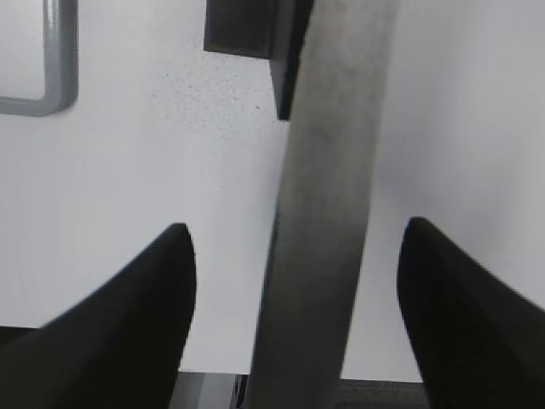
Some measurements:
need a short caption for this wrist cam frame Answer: A long grey object between two dark gripper fingers above a pale surface.
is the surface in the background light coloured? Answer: Yes, it's pale grey or white.
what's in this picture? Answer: A blurry, long grey object runs from the top to the bottom of the view between two dark gripper fingertips, with a pale surface behind it, a black blocky item at the top and part of a grey rounded frame at the upper left.
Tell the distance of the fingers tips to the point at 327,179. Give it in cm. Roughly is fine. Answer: 4
